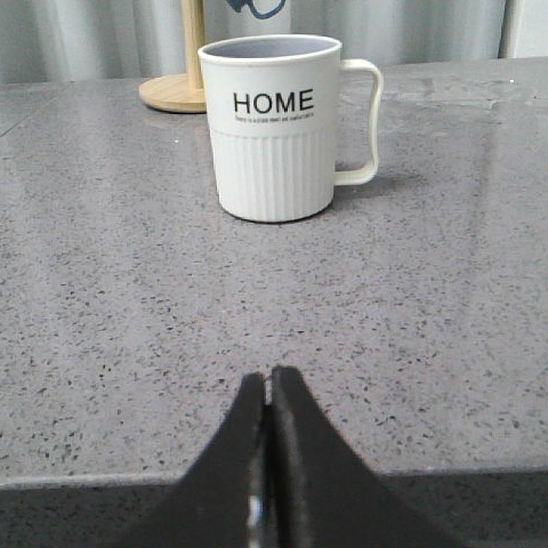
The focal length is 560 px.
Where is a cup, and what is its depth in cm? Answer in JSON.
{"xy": [271, 86], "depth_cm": 30.2}
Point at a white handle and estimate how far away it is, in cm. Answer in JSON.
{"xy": [359, 176], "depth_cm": 36.9}
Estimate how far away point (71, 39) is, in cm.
71.6
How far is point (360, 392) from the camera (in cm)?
21.6
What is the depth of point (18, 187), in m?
0.412
